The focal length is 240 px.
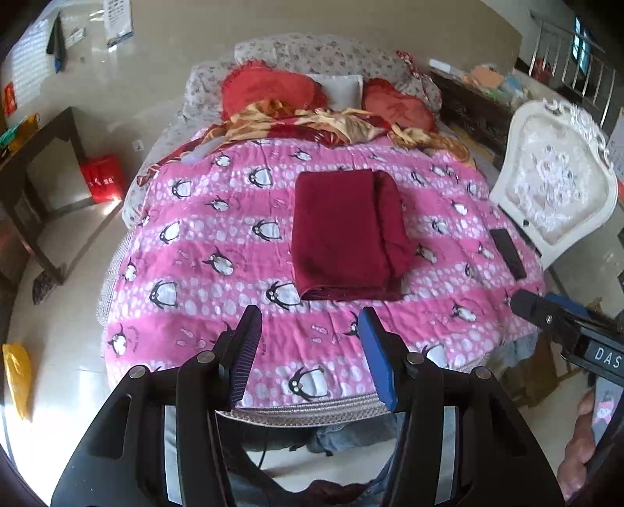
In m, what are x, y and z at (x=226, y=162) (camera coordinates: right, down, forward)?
(-0.189, -0.213, 0.496)

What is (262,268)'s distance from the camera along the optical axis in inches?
15.25

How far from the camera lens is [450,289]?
38.5 cm

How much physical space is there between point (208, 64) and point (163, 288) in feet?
3.37

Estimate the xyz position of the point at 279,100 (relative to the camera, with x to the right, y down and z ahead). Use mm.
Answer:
(-109, -564, 740)

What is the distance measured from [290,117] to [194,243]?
0.56 metres

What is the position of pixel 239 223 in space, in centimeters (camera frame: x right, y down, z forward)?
(-13.0, -5.9, 43.1)

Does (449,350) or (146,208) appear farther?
(146,208)

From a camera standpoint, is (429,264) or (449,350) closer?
(449,350)

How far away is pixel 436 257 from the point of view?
0.43m

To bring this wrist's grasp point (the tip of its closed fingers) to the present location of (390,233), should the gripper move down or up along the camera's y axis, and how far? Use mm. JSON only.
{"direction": "up", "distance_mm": 73}

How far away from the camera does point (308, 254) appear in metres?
0.37

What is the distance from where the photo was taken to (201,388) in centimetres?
6.1

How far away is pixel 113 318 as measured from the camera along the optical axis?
0.969 feet

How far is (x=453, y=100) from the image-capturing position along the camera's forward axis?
1063 mm

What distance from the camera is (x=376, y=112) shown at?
93.4cm

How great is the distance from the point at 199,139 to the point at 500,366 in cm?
103.5

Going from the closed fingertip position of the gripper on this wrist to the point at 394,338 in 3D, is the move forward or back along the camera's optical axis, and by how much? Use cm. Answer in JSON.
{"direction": "back", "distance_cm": 3.7}

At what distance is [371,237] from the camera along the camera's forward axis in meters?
0.39

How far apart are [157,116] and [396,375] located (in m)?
1.64

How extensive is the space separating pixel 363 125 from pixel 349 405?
27.42 inches

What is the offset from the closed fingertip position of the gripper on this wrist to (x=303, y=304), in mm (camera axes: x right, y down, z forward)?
(-8, 39, 227)

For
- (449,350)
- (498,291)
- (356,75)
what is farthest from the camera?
(356,75)

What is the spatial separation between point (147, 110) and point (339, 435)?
1788 mm

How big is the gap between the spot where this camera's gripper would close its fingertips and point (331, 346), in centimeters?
21.4

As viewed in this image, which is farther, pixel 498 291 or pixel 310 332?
pixel 498 291

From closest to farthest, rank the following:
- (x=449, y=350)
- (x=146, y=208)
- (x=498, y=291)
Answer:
1. (x=449, y=350)
2. (x=498, y=291)
3. (x=146, y=208)
